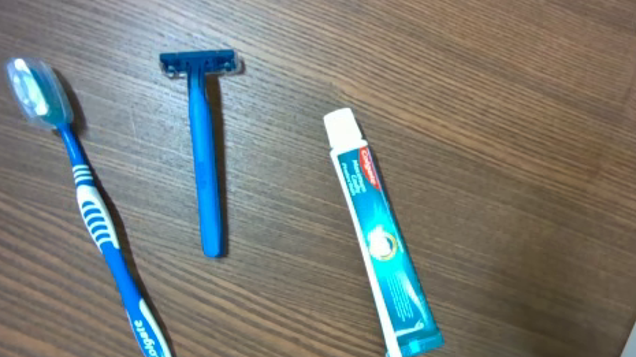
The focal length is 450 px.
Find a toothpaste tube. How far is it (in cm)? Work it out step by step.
Location: (412, 334)
Edge pixels: (348, 108), (416, 355)
Apparent size = sqrt((416 - 348)^2 + (355 - 108)^2) = 256 px
Physical size ≈ 14.3 cm
Distance = focal length * physical size / apparent size = 450 * 14.3 / 256 = 25.1 cm
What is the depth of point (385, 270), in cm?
24.3
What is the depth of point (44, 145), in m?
0.247
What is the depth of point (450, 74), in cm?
25.3
